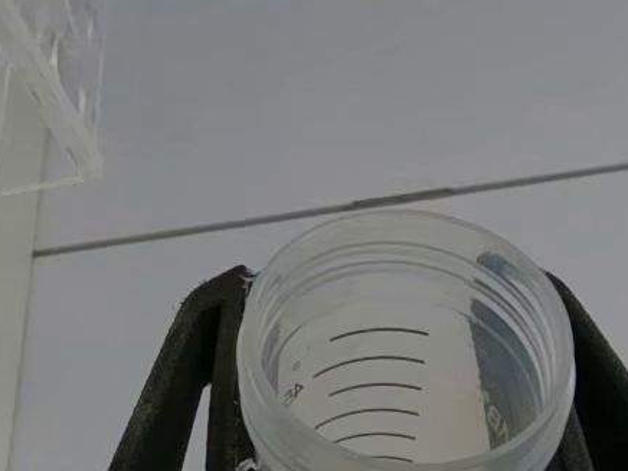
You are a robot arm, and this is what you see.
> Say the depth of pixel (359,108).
Approximately 0.435 m.
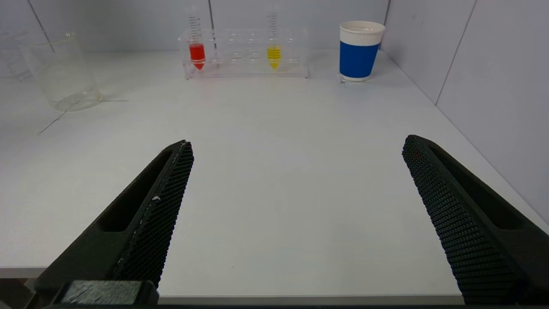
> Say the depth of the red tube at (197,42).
Approximately 0.513 m.
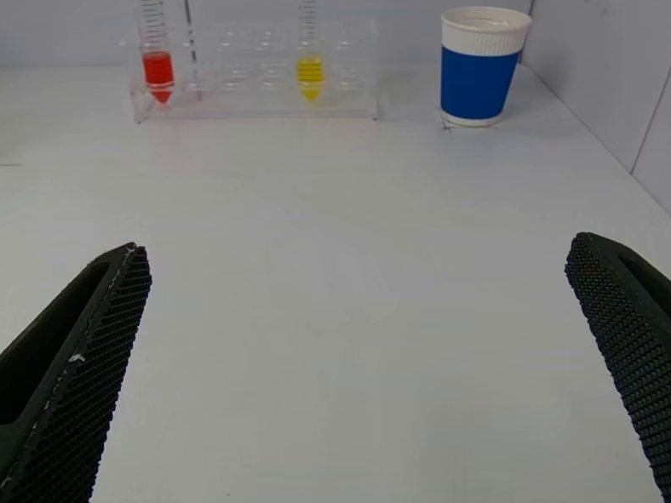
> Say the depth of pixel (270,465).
Approximately 0.234 m.
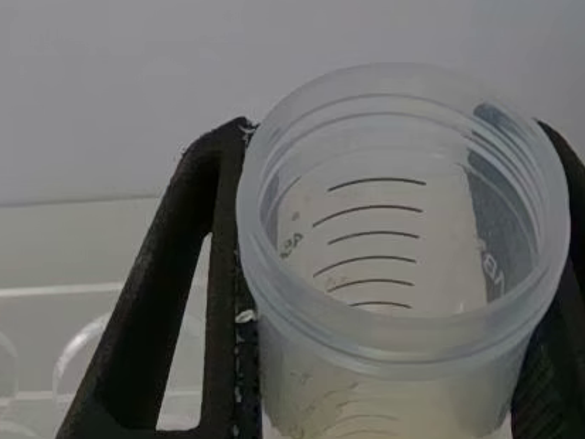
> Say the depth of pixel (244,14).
Approximately 0.255 m.
